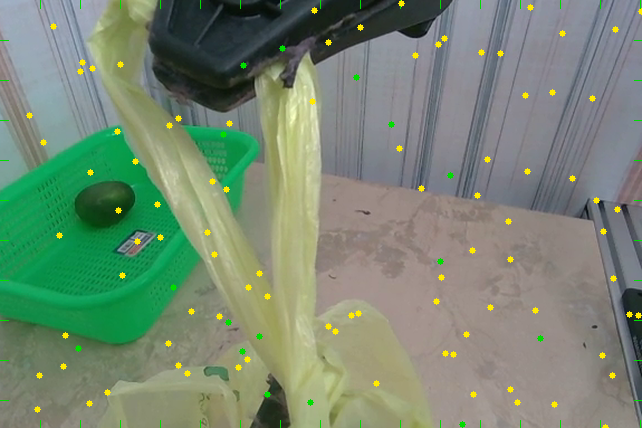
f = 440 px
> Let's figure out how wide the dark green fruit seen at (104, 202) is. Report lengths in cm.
8cm
